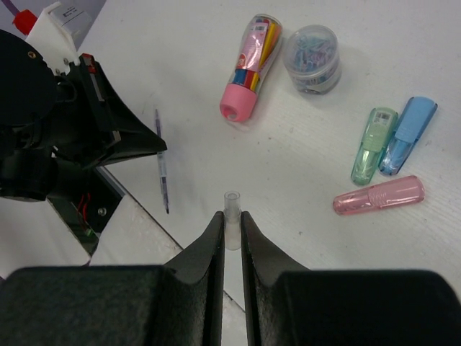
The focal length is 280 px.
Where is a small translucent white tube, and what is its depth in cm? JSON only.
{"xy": [233, 213], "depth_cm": 14.3}
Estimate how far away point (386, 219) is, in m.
0.287
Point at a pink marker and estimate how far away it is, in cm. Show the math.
Location: (402, 191)
Opposite edges: (376, 185), (380, 208)
Apparent span = sqrt((380 - 376)^2 + (208 - 185)^2) = 23 px
Physical span: about 2.3 cm
Depth = focal length * physical span / apparent span = 280 * 2.3 / 23 = 28.0 cm
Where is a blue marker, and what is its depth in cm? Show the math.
Location: (420, 109)
Opposite edges: (387, 174), (425, 98)
Apparent span = sqrt((425 - 387)^2 + (174 - 98)^2) = 85 px
Physical span: about 8.4 cm
Depth = focal length * physical span / apparent span = 280 * 8.4 / 85 = 27.7 cm
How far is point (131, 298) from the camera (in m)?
0.032
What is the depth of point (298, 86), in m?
0.336
